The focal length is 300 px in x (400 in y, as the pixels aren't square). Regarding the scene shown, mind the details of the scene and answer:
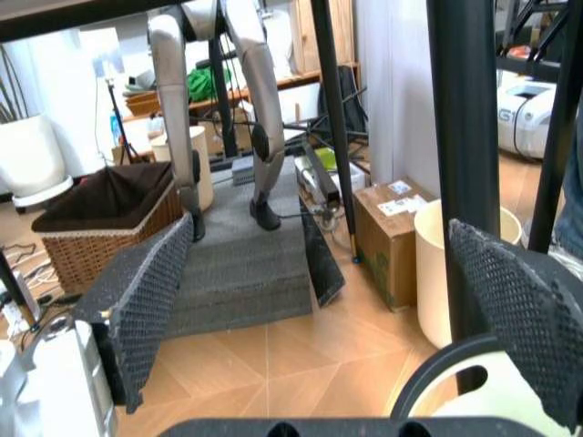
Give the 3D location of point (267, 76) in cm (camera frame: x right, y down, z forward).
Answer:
(-6.7, -32.8, 91.8)

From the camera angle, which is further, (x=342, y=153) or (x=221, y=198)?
(x=221, y=198)

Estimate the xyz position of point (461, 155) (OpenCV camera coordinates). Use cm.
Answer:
(14.8, -4.0, 25.2)

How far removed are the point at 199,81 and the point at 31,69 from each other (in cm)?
138.9

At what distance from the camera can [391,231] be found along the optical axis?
0.826 meters

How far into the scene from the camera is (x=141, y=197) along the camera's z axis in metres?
1.242

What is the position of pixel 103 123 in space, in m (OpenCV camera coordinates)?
(-1.525, -0.574, 2.411)

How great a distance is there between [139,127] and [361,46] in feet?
5.427

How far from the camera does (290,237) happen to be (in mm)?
1073

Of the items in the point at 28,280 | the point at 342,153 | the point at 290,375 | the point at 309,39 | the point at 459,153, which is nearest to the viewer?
the point at 459,153

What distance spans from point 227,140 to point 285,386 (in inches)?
51.31

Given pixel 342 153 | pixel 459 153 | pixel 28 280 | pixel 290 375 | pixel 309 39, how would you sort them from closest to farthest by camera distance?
pixel 459 153, pixel 290 375, pixel 342 153, pixel 28 280, pixel 309 39

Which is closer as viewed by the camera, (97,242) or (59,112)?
(97,242)

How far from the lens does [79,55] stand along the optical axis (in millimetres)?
2265

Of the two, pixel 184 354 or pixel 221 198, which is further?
pixel 221 198

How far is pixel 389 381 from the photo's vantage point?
721 millimetres

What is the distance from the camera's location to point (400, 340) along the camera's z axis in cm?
80.5

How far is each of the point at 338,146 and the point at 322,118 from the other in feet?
3.725

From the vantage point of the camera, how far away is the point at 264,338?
887 millimetres

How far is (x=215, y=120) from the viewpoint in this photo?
6.492 feet

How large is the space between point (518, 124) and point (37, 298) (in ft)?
7.640

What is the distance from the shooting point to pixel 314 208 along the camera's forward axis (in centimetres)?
127.6

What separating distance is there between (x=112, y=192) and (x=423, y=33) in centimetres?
124.3
